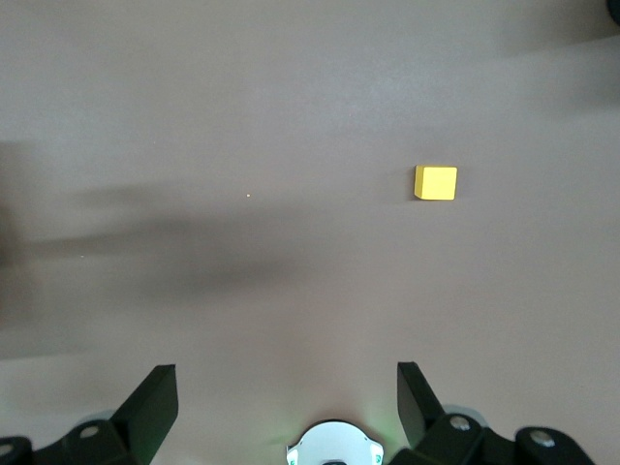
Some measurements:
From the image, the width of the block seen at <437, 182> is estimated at 2.5 inches.
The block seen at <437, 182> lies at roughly 22.0 inches from the camera.
